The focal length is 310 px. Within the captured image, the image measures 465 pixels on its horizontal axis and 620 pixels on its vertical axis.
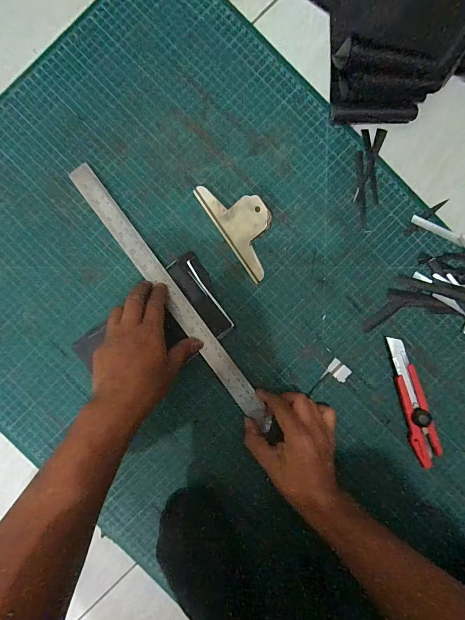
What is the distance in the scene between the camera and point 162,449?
0.416m

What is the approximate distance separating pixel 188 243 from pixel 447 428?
0.420 metres

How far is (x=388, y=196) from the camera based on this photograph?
0.402 m

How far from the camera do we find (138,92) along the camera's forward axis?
0.397 m

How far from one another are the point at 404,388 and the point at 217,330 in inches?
10.00

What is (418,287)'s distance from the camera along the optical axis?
40.5 centimetres

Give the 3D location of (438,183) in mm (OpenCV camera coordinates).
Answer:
(269, -166, 404)

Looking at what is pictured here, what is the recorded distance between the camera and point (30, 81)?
0.391 meters

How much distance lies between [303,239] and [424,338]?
0.673 ft

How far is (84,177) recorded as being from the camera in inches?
15.49

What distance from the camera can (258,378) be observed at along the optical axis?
403 mm

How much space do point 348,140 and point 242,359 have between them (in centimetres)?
31.5

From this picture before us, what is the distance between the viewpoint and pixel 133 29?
0.391 m

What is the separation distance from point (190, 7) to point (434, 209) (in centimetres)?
40.3

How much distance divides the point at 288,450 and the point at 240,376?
0.105 metres

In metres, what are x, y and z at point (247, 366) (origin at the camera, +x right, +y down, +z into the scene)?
(0.020, 0.073, 0.403)

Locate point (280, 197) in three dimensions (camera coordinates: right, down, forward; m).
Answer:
(0.062, -0.147, 0.402)

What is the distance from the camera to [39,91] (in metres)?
0.392
